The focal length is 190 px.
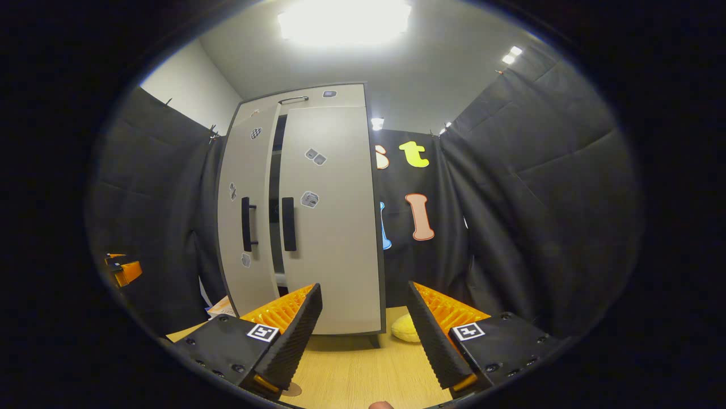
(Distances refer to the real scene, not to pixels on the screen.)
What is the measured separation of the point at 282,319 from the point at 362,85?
757 mm

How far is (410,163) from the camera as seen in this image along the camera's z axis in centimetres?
117.2

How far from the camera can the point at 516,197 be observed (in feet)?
1.960

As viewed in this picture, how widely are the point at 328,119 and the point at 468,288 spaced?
1182mm

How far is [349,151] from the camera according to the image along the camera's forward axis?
0.445m

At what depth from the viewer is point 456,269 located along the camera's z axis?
3.076 feet

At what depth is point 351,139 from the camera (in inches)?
17.70

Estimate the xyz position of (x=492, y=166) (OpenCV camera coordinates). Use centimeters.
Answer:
(67.1, -24.9, 74.9)

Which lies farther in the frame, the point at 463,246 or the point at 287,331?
the point at 463,246

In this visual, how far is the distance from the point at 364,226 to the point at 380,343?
0.547 meters

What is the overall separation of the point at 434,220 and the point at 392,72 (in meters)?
1.659

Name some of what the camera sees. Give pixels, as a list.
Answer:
- round disc (292,389)

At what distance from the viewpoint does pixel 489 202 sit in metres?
0.816

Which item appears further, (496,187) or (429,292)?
(496,187)

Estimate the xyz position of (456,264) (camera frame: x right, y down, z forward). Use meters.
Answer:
(0.563, 0.385, 0.947)

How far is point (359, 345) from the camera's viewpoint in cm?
47.0

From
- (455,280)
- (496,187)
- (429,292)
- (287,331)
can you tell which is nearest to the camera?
(287,331)

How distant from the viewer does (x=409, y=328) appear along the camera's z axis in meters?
0.489
